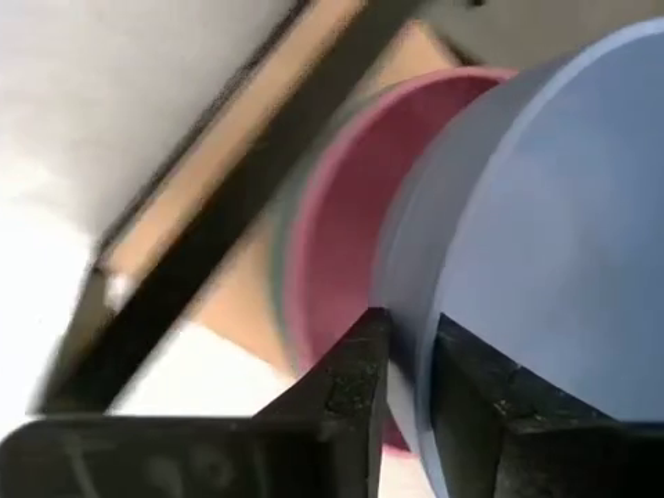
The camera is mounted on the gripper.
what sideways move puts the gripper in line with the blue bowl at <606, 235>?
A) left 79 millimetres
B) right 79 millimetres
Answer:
B
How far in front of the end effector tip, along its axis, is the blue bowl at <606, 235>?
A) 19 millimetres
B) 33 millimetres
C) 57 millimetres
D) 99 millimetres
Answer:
C
